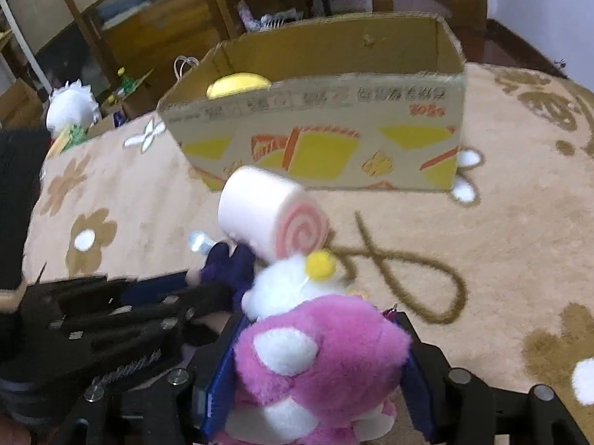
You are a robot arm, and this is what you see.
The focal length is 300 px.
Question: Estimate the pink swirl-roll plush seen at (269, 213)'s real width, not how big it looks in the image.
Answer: Close to 49 mm.

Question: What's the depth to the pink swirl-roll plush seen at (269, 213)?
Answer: 172 mm, roughly.

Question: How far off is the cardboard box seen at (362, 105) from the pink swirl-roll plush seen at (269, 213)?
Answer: Somewhere around 93 mm.

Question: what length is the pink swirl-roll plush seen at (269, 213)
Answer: I make the pink swirl-roll plush seen at (269, 213) about 75 mm.

